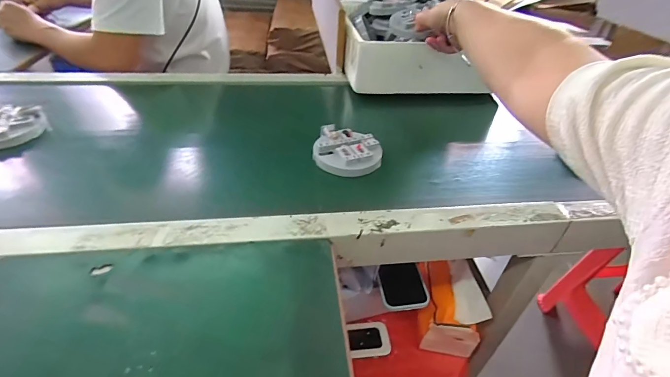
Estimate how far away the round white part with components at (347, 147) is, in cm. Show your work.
Edges: (312, 150), (382, 150)
Physical size ≈ 10.7 cm
Size in pixels = 382 − 312 = 70 px
Focal length ≈ 350 px
Depth = focal length × physical size ÷ size in pixels = 350 × 10.7 ÷ 70 = 53.5 cm
